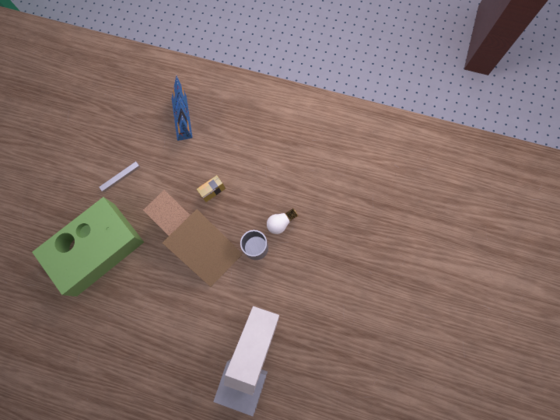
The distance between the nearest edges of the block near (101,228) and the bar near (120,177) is 44 mm.
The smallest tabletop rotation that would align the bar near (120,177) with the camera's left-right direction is 37°.
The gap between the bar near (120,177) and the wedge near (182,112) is 119 mm.
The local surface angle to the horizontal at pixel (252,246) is 0°.
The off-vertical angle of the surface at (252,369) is 57°.
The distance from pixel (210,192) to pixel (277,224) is 186 mm.
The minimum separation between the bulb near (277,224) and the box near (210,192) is 141 mm.
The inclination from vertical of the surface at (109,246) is 90°.
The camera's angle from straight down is 15°.
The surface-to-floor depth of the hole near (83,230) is 20 mm.
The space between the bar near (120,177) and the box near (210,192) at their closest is 180 mm.
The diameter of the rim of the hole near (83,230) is 36 mm.
